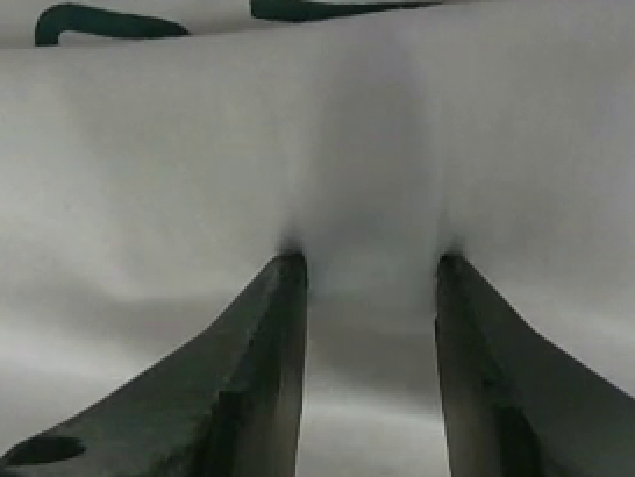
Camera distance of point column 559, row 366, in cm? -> roughly 9.8 cm
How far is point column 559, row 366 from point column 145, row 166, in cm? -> roughly 7.6 cm
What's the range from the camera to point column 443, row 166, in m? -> roughly 0.139 m
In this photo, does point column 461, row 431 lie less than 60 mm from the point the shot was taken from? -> no
